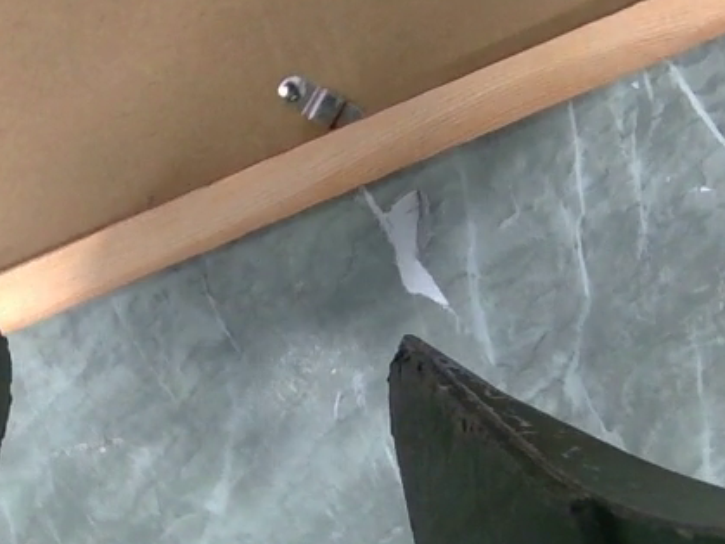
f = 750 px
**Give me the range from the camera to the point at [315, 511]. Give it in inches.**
It's 8.5 in away.

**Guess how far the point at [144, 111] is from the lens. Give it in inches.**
Looks like 7.1 in.

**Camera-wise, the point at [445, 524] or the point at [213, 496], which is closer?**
The point at [445, 524] is in front.

